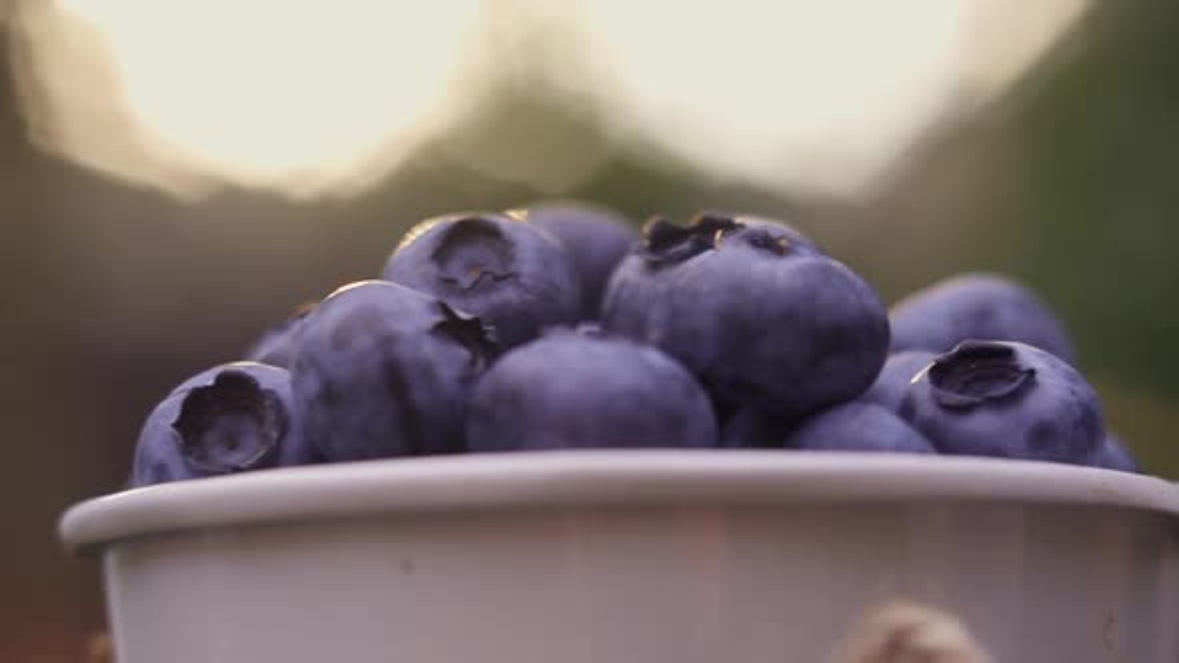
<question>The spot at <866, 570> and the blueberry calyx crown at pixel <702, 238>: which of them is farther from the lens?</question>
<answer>The blueberry calyx crown at pixel <702, 238>.</answer>
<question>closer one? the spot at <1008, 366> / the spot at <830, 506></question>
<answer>The spot at <830, 506>.</answer>
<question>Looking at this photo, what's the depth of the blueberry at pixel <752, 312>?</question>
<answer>0.110 m.</answer>
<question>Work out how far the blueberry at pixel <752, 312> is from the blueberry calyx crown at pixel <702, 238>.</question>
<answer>0.011 m.</answer>
